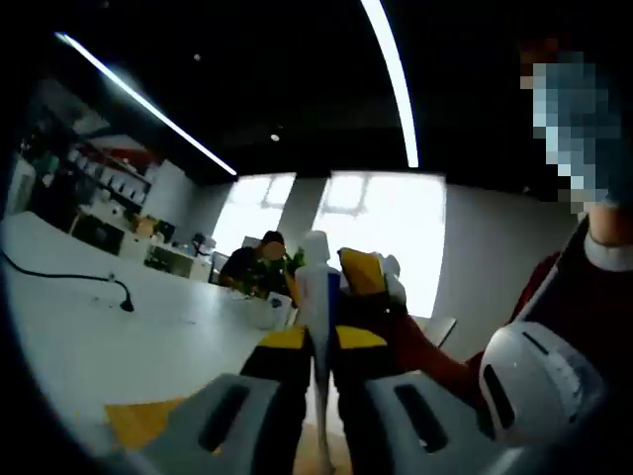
The surface at (461,269) and the surface at (491,292): distance?
1. 0.26 m
2. 0.49 m
3. 0.14 m

2. 0.49 m

How far is the surface at (198,223) to the surface at (459,320)?
1. 5.66 m
2. 10.09 m
3. 3.17 m
4. 18.01 m

1. 5.66 m

Guess how far the surface at (491,292) is from the lens.
1. 1.73 m
2. 2.85 m
3. 4.71 m

1. 1.73 m

How far does the surface at (477,197) sit from the surface at (165,359)?
1. 1.44 m
2. 3.15 m
3. 6.91 m

2. 3.15 m

Which sits closer to the camera, the surface at (229,363) or the surface at (198,223), in this frame?
1. the surface at (198,223)
2. the surface at (229,363)

2. the surface at (229,363)

Of the surface at (459,320) and the surface at (165,359), which sits deeper in the scene?
1. the surface at (165,359)
2. the surface at (459,320)

2. the surface at (459,320)

